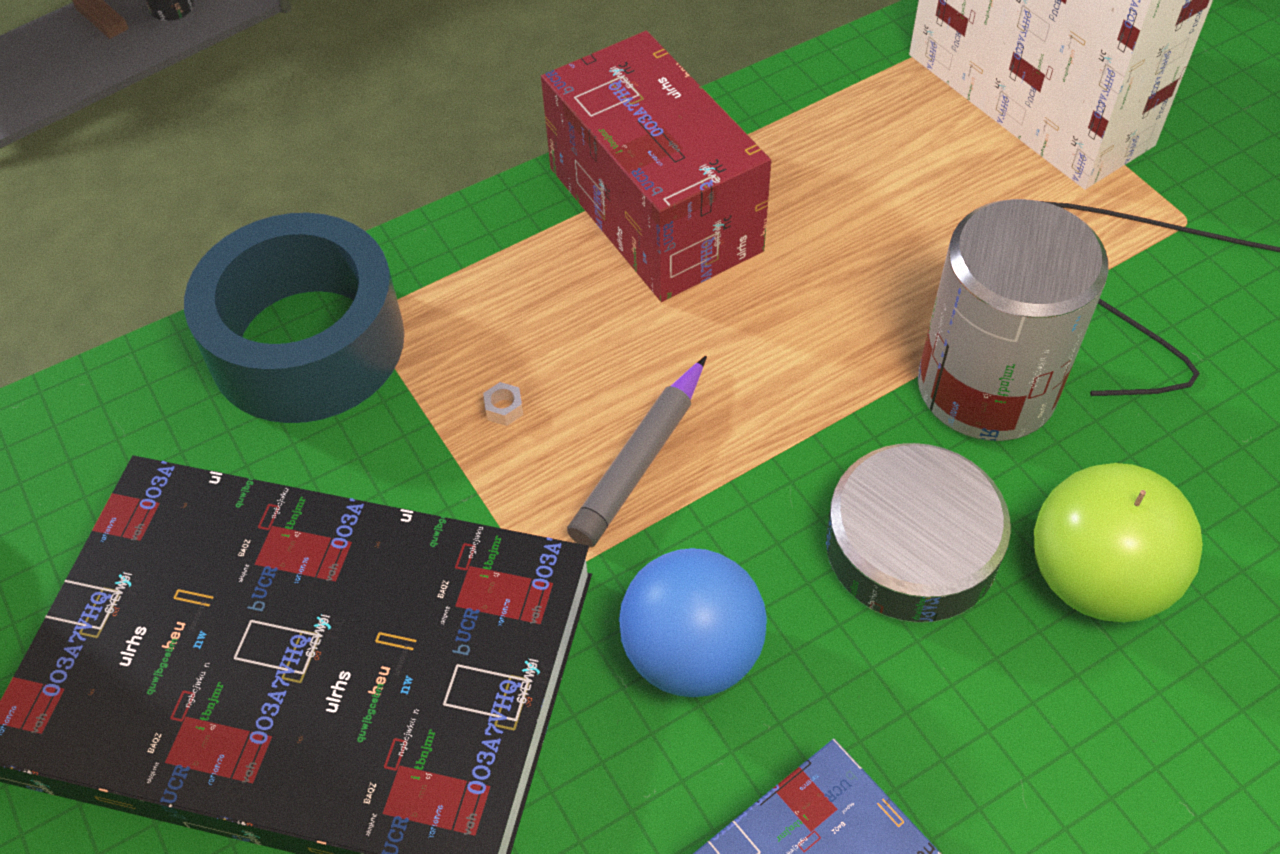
Tell me how wide the can at pixel (1010,317) is. Use cm. A rough figure will do. Digits only.

7

Quick one: depth of the can at pixel (1010,317)? Use cm. A rough figure will do. Digits only.

62

Between the can at pixel (1010,317) and the marker at pixel (634,459), what's the distance? Use cm. A rough figure will do. Digits only.

20

